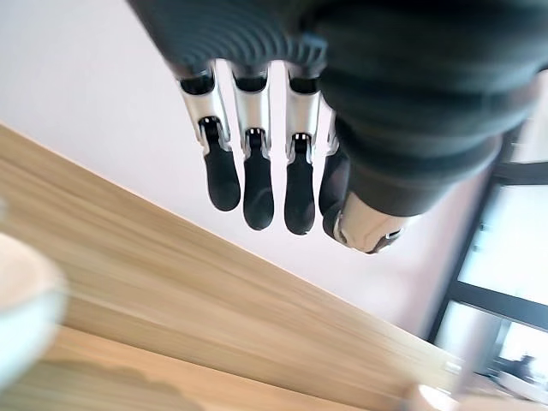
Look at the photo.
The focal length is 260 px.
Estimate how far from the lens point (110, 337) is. About 137 millimeters.
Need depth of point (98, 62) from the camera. About 166 millimeters.
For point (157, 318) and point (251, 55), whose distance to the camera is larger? Point (157, 318).
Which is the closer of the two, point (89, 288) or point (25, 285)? Point (25, 285).
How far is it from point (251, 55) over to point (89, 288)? About 137 millimeters.
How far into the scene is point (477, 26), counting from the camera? About 42 millimeters.
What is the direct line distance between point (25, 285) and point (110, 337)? About 50 millimeters.
